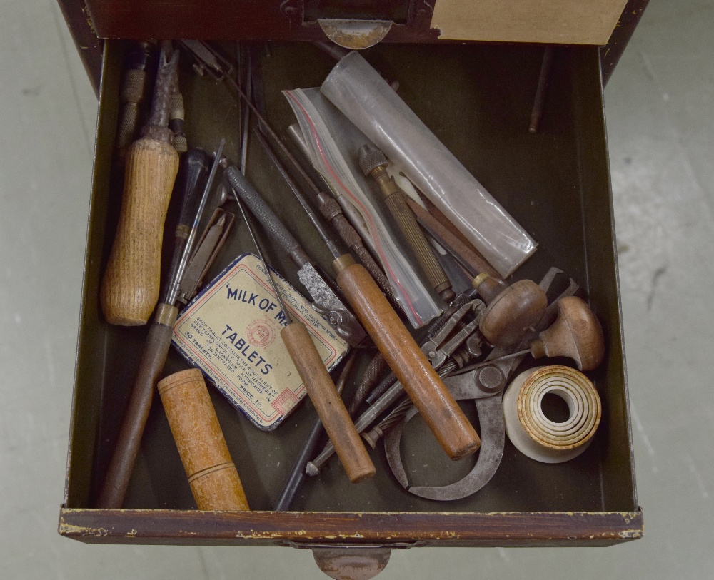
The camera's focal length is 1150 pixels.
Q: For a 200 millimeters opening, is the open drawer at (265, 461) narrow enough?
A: No
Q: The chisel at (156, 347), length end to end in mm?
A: 225
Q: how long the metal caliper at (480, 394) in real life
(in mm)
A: 157
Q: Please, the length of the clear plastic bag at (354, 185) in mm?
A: 164
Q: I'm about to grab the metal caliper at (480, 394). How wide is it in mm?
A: 66
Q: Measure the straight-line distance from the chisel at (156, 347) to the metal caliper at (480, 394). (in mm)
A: 194
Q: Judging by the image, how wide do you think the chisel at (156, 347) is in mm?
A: 14
